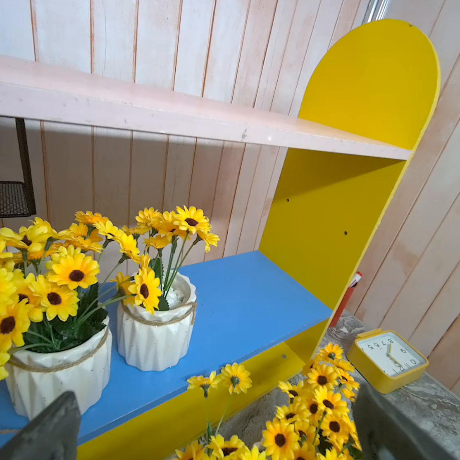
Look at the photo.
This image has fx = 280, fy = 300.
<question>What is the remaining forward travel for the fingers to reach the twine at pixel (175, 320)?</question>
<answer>~0.166 meters</answer>
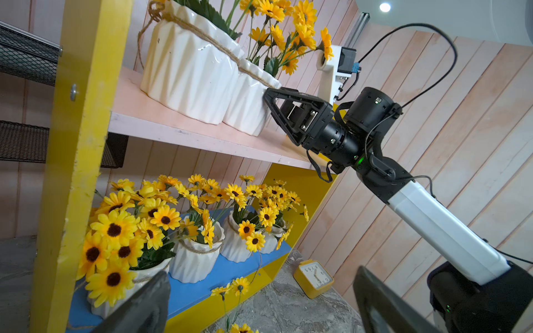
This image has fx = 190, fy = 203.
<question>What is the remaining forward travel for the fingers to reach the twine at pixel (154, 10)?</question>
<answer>~0.168 meters</answer>
